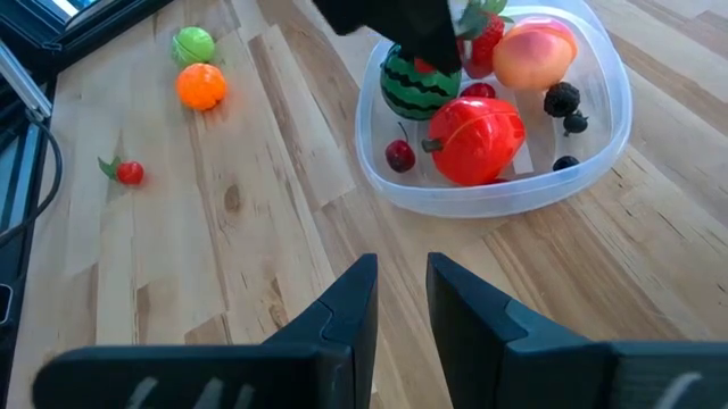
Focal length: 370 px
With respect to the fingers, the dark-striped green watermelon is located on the right.
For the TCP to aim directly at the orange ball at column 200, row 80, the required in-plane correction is 202 mm to the left and 45 mm up.
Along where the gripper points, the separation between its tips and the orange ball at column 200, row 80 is 341 mm.
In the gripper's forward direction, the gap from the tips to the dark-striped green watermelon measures 194 mm.
